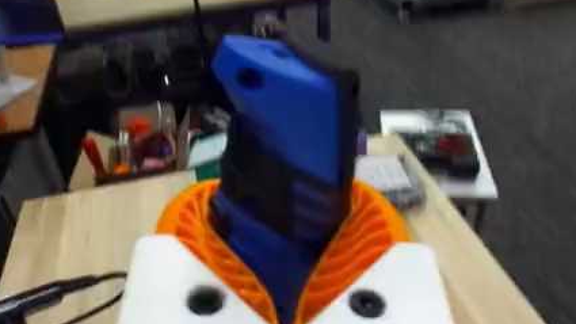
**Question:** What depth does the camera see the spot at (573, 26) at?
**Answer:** approx. 4.23 m

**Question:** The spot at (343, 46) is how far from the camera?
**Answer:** approx. 4.07 m

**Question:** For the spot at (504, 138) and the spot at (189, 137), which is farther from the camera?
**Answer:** the spot at (504, 138)

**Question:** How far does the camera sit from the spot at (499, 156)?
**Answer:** approx. 2.74 m

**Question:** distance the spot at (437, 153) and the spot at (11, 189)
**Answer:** approx. 1.39 m

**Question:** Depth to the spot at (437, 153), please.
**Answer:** approx. 1.46 m

